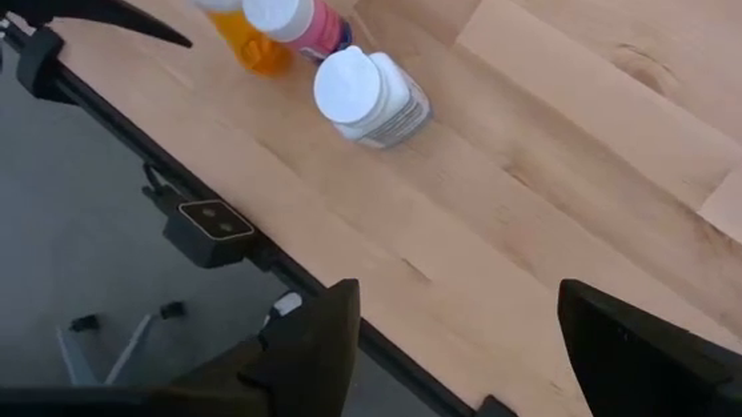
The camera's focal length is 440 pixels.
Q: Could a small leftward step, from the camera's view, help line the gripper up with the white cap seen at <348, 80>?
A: yes
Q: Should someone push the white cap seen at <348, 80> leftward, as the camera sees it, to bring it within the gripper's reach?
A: no
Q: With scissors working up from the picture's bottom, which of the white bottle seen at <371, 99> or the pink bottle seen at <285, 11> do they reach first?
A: the white bottle
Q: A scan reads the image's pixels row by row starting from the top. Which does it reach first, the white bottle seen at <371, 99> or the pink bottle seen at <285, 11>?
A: the pink bottle
